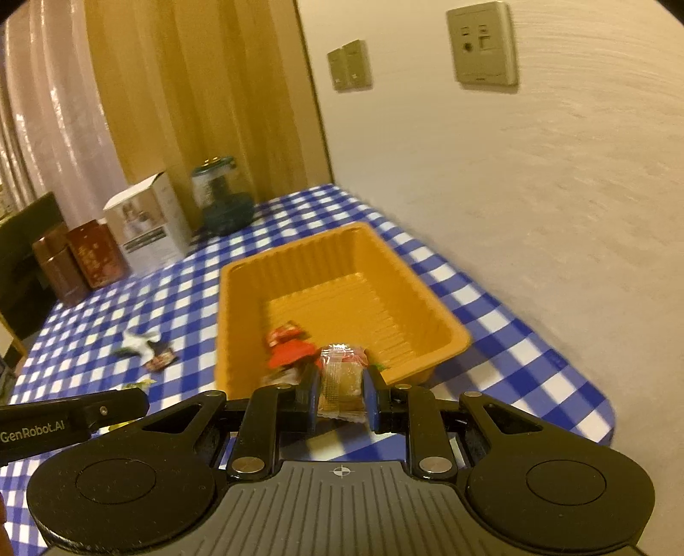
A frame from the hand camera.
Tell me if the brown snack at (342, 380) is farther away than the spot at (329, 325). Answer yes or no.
no
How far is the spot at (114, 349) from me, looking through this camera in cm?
approximately 43.8 cm
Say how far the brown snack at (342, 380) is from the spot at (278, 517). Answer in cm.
approximately 9.3 cm
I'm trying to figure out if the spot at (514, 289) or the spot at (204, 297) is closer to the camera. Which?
the spot at (514, 289)
